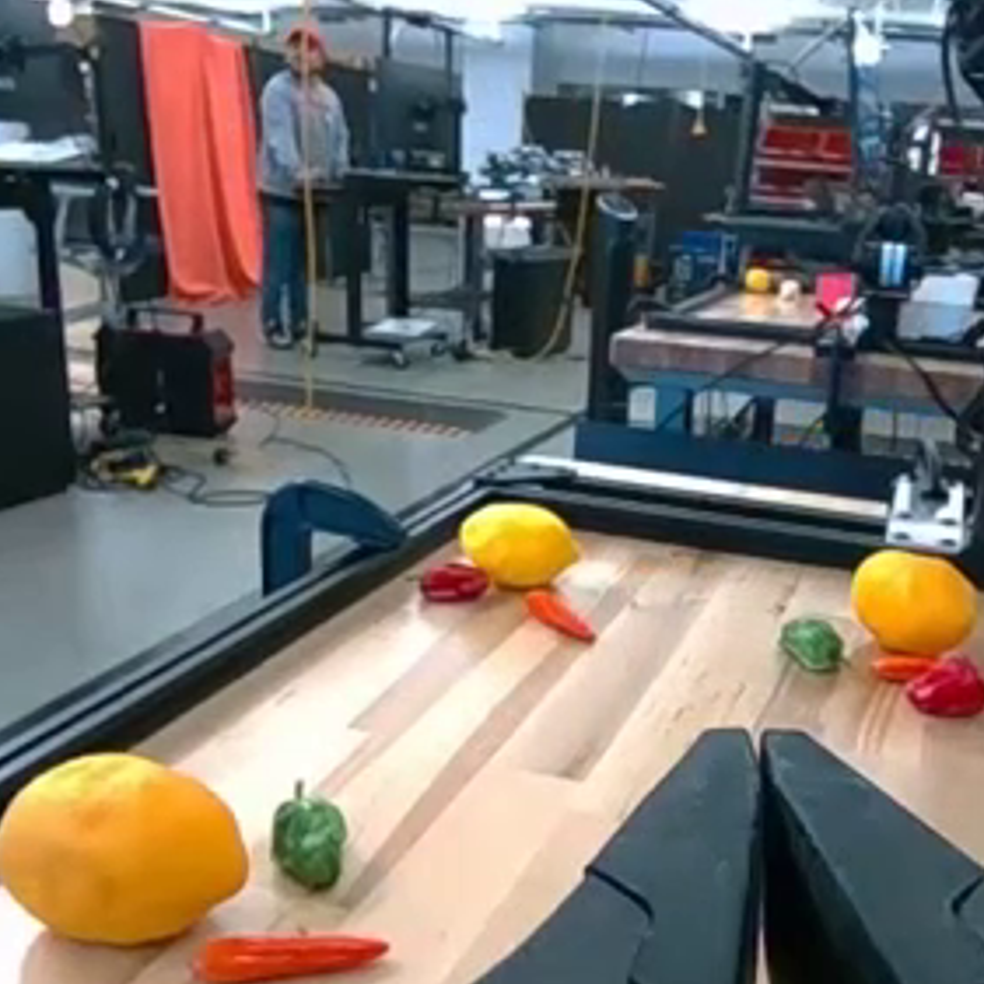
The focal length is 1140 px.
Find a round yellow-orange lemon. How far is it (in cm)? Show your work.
Location: (120, 856)
Edges: (42, 774), (191, 923)
Span in pixels = sqrt((191 - 42)^2 + (923 - 774)^2) = 211 px
Real span: about 6.5 cm
Distance from the camera = focal length * real span / span in pixels = 1140 * 6.5 / 211 = 35.1 cm
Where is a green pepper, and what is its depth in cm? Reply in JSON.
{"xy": [309, 821], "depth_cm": 39.7}
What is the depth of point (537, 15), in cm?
491.1
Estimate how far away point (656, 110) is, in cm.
494.1
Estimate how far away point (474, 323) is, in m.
5.834
